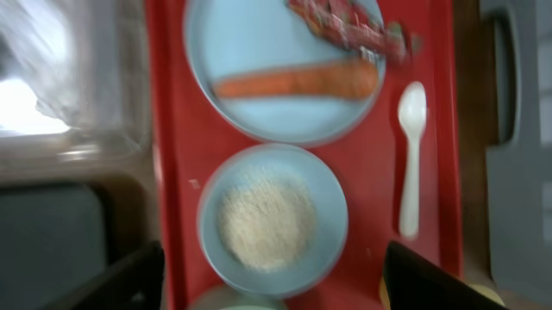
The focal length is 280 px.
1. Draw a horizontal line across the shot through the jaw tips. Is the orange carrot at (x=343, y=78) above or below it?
above
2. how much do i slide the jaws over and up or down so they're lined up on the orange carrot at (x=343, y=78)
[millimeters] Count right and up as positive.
(+58, +26)
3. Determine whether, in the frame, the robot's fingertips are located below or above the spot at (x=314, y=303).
above
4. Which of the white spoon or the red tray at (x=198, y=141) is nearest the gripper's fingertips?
red tray
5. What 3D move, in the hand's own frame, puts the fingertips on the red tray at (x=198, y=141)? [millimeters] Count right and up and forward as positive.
(-69, -27, +161)
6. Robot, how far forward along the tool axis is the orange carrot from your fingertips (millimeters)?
174
